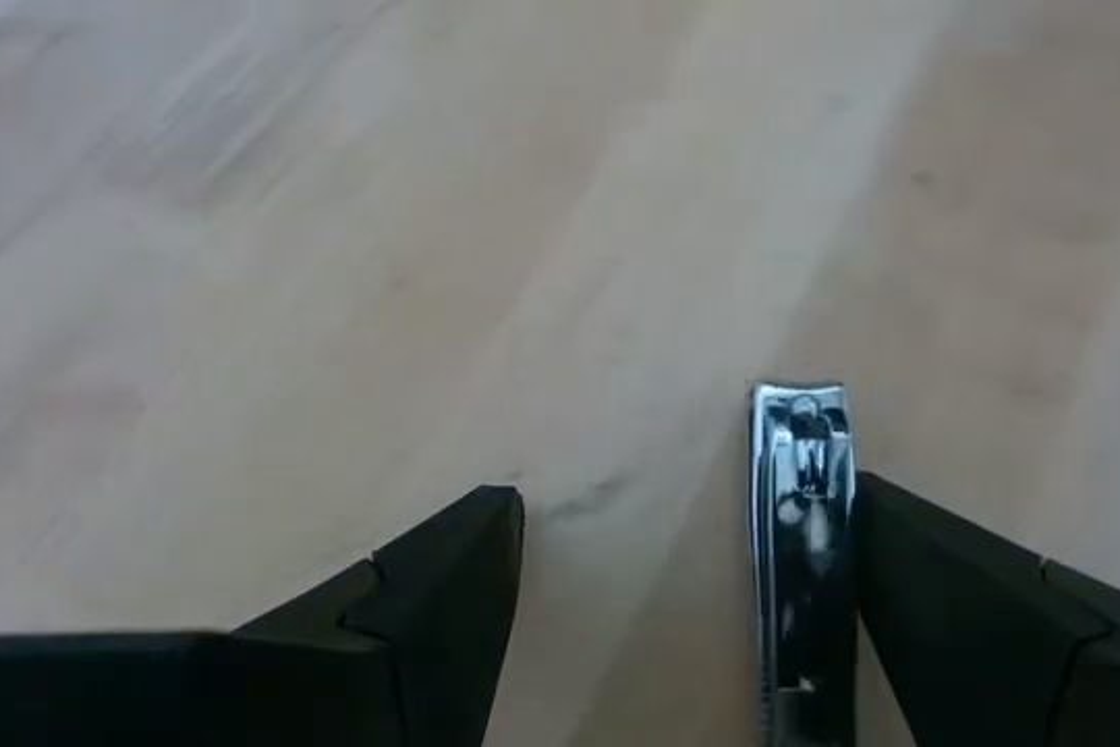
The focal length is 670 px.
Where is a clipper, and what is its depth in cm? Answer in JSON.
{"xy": [799, 544], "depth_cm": 9.9}
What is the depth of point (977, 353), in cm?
11.3
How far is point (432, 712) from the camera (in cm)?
6.9
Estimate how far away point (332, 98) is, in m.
0.131
